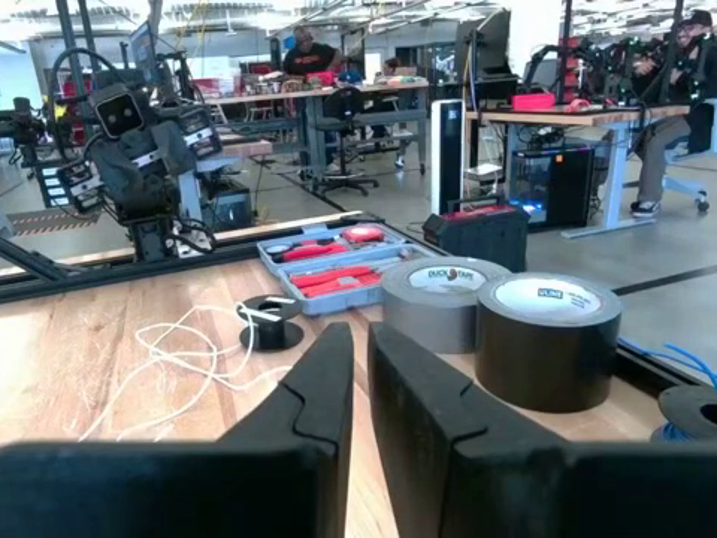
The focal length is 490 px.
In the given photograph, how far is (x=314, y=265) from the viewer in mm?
650

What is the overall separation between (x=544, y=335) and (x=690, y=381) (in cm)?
12.5

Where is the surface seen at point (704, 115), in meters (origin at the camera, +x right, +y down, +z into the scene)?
(2.361, -1.052, 3.478)

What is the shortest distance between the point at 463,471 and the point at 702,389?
0.364 m

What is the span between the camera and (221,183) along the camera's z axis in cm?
291.1

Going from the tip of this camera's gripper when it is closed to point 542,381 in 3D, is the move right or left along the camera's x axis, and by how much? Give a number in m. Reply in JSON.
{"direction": "right", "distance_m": 0.136}

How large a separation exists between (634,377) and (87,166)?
1.938 feet

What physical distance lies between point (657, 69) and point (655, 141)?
46.1cm

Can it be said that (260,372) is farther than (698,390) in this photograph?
Yes

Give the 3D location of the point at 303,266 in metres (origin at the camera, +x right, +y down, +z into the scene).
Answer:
(-0.075, -0.003, 0.645)

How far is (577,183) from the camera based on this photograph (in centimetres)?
344.3

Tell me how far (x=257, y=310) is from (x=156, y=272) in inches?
11.69

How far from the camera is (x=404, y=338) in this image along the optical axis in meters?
0.096

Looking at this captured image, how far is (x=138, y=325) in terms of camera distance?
55.3 centimetres

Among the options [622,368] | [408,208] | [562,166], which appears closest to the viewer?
[622,368]

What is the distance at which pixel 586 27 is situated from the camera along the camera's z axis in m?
4.013

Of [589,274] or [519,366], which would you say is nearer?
[519,366]

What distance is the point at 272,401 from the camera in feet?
0.222

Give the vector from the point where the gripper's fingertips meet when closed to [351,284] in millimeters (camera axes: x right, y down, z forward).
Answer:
(-10, 1, 470)

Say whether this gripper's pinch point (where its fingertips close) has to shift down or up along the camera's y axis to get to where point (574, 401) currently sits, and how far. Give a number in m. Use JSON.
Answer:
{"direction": "down", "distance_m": 0.081}

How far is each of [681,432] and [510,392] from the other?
0.109 meters

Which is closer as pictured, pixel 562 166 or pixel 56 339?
pixel 56 339

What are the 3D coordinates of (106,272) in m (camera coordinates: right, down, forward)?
(-0.379, 0.006, 0.687)

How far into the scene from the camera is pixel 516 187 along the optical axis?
3.647 m

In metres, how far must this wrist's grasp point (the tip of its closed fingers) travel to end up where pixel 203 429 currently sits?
0.310

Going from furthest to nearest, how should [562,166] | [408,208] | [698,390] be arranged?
[408,208] → [562,166] → [698,390]

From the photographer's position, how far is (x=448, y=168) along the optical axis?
2696 mm
